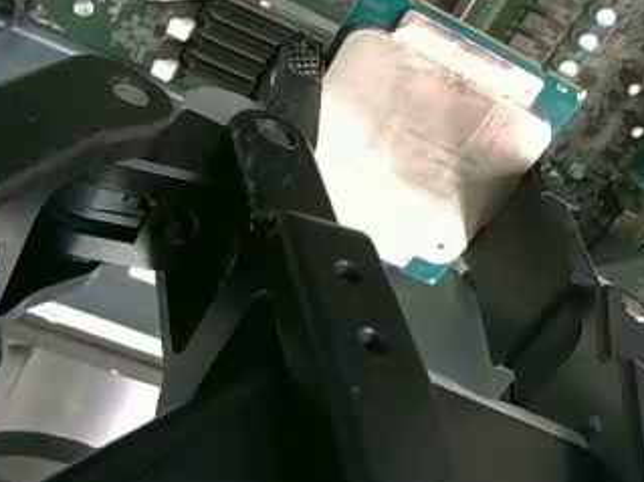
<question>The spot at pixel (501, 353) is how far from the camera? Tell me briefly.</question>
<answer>Roughly 12.9cm.</answer>
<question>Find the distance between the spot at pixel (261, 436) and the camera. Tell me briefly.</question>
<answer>Roughly 7.4cm from the viewpoint.</answer>
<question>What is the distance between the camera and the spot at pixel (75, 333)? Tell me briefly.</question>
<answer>23.6cm, roughly.</answer>
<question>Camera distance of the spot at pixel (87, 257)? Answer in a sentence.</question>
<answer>The camera is 10.6cm from the spot at pixel (87, 257).</answer>
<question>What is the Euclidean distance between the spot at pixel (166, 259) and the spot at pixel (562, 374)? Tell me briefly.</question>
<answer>Straight line: 5.6cm.</answer>
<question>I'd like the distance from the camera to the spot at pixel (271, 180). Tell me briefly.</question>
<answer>Somewhere near 10.2cm.</answer>
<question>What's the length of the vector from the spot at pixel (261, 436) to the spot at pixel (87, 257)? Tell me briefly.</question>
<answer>Estimated: 4.3cm.</answer>
